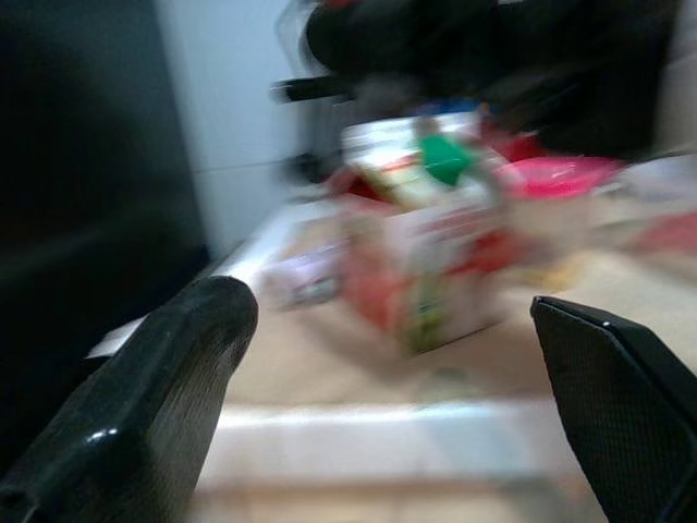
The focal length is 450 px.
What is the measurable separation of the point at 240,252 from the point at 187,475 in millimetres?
327

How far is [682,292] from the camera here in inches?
9.03

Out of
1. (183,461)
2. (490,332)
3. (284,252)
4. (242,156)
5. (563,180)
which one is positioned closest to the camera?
(183,461)

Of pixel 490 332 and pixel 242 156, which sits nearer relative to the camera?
pixel 490 332

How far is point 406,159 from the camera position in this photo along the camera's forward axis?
0.648 ft

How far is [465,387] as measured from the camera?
0.177 m

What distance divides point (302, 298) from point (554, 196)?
15.6 centimetres

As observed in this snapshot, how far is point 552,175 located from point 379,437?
180 mm

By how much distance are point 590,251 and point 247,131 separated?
1.864 ft

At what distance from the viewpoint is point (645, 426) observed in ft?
0.212

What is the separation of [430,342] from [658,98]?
138 mm

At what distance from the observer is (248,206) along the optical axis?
74.7 cm

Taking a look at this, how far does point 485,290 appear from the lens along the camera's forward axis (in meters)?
0.216

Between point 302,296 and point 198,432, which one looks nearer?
point 198,432

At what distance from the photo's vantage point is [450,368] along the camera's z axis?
18.9cm

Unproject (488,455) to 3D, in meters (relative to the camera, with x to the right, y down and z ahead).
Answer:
(0.055, 0.077, 0.174)

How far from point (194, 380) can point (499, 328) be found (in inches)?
6.97

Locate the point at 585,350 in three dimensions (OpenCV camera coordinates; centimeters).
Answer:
(4.3, 1.6, 8.1)

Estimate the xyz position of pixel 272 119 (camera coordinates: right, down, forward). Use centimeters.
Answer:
(-12.4, -22.6, 70.5)

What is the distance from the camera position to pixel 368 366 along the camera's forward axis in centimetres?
19.7

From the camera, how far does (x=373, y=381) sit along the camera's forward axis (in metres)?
0.186

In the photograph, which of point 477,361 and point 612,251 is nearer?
point 477,361

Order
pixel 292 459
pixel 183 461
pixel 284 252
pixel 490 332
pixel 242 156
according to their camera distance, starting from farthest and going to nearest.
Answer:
pixel 242 156 → pixel 284 252 → pixel 490 332 → pixel 292 459 → pixel 183 461
